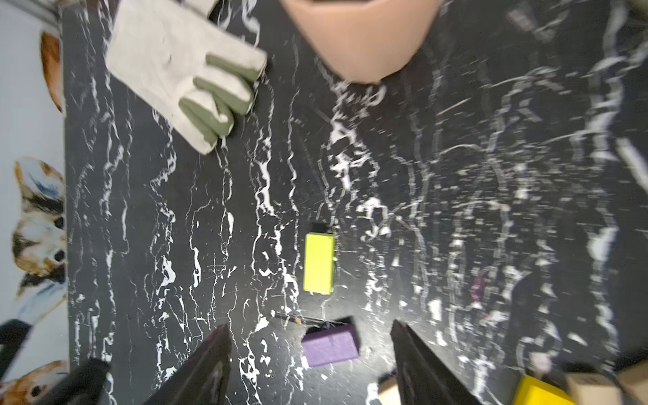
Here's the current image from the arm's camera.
Measure the width of the lime green block at (318, 262) from the image. No need to be exact. Don't use digits. thirty-one millimetres
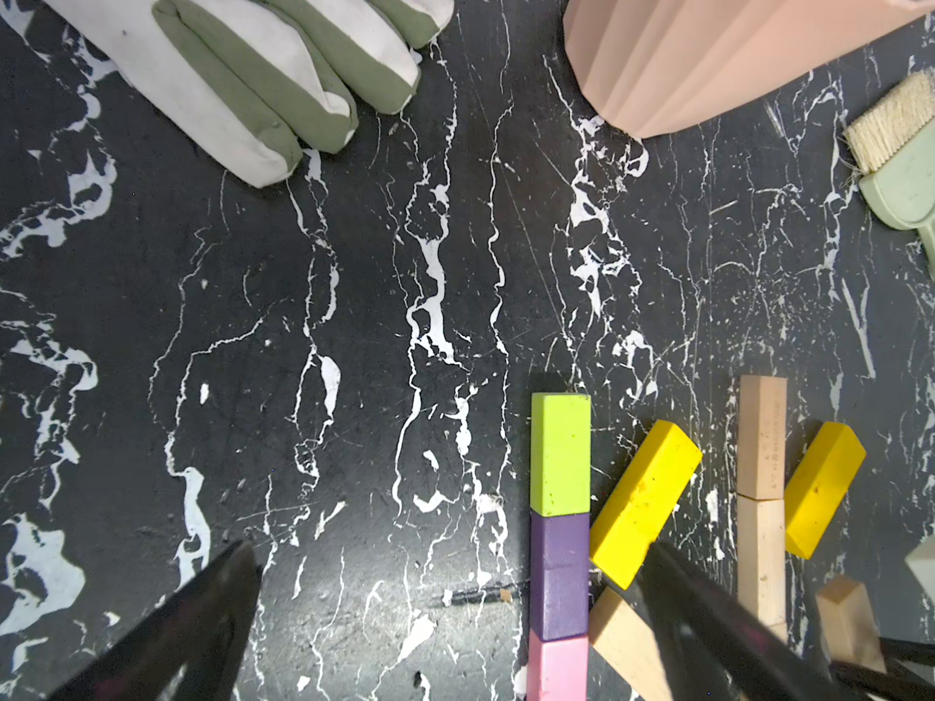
Measure the width of the green block at (560, 412) from the image. No need to be exact. Don't use digits. thirty-three millimetres
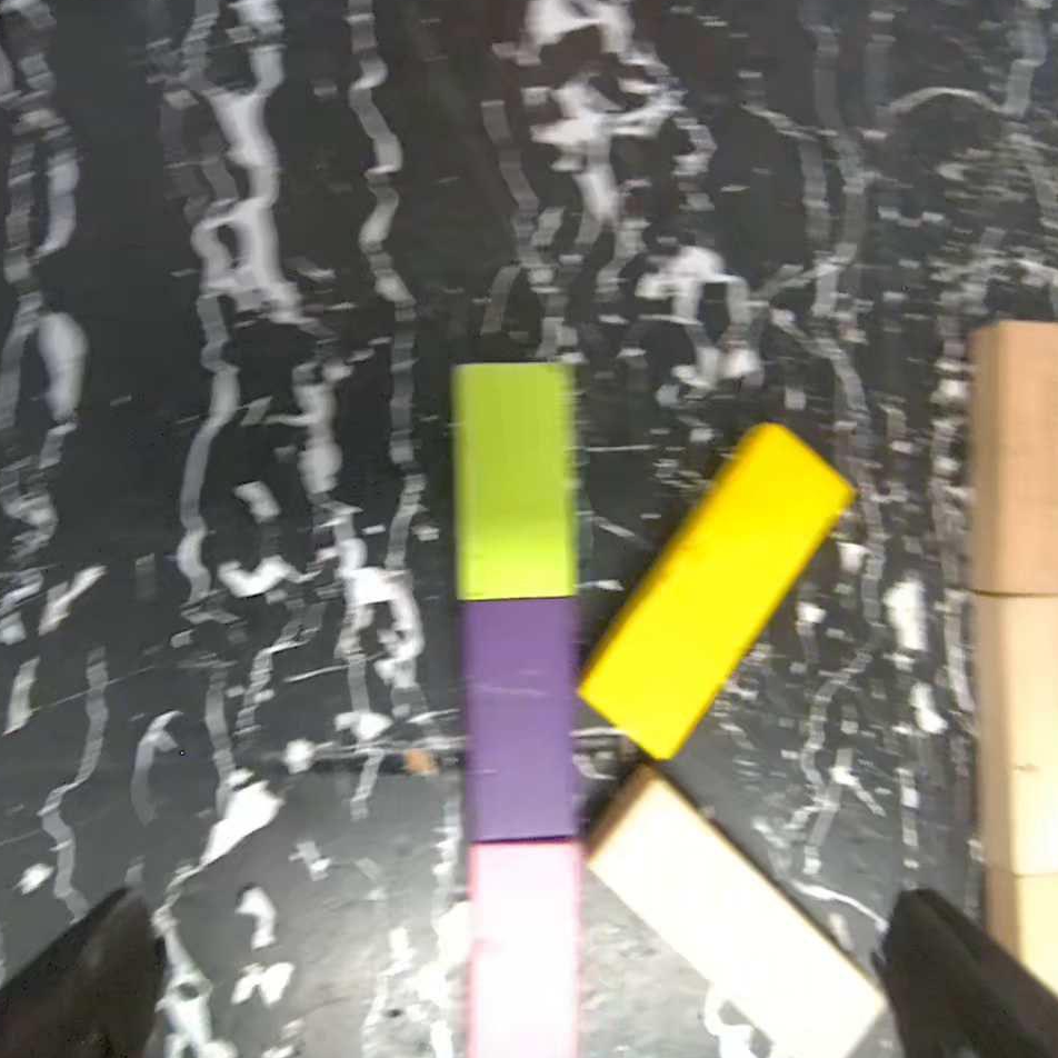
Measure the width of the yellow block at (691, 620) from the image. No need to be exact. Don't use digits. thirty-four millimetres
